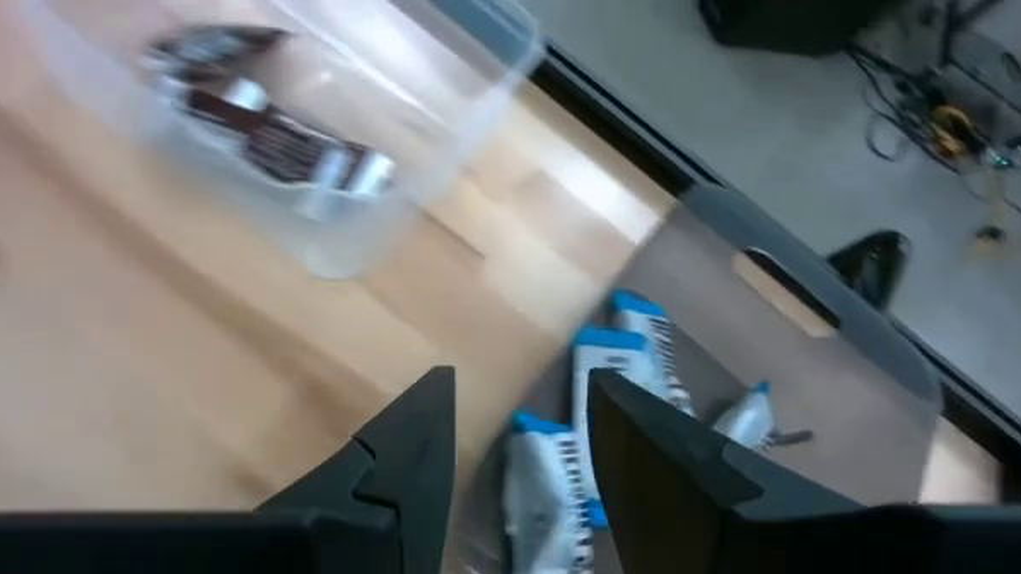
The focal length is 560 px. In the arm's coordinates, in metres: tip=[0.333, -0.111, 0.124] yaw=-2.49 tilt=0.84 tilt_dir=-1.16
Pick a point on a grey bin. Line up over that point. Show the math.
Grey bin: at (793, 325)
Where the gripper would land: (423, 488)
Gap right in the picture ≈ 0.170 m
Gap up in the picture ≈ 0.075 m
Picture right, in the arm's axes = (cos(yaw), sin(yaw)) = (cos(-2.49), sin(-2.49)) = (-0.795, -0.606)
Picture up, in the arm's axes = (-sin(yaw), cos(yaw)) = (0.606, -0.795)
Move = gap right * picture right + gap up * picture up = 0.170 * (-0.795, -0.606) + 0.075 * (0.606, -0.795) = (-0.090, -0.163) m
Target = tip + move = (0.333, -0.111) + (-0.090, -0.163) = (0.243, -0.274) m
Length of the move = sqrt((-0.090)^2 + (-0.163)^2) = 0.186 m
Lined up before moving (within 0.02 m)? 0.186 >= 0.02, so no
